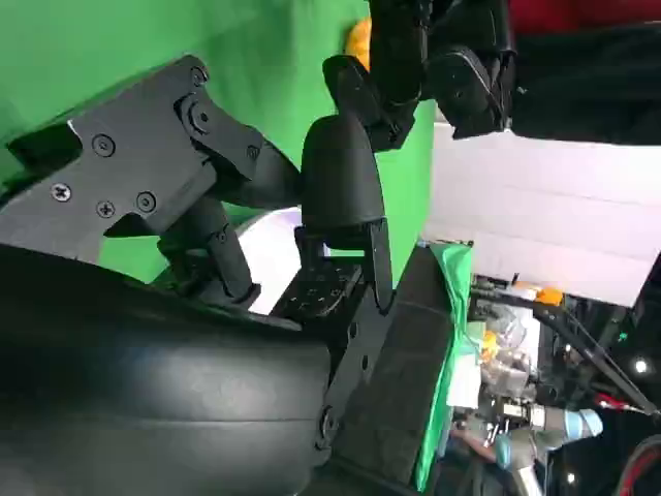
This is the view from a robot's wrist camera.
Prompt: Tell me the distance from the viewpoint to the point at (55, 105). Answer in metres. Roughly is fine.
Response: About 0.15 metres from the camera.

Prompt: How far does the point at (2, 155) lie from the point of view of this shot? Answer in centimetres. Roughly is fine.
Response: About 14 centimetres from the camera.

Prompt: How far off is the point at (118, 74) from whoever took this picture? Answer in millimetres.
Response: Roughly 170 millimetres from the viewpoint.

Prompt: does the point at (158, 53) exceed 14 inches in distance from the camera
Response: no

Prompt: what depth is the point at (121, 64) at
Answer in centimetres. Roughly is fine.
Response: Looks like 17 centimetres.

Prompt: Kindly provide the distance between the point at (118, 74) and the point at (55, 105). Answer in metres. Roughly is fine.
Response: 0.03 metres or so.

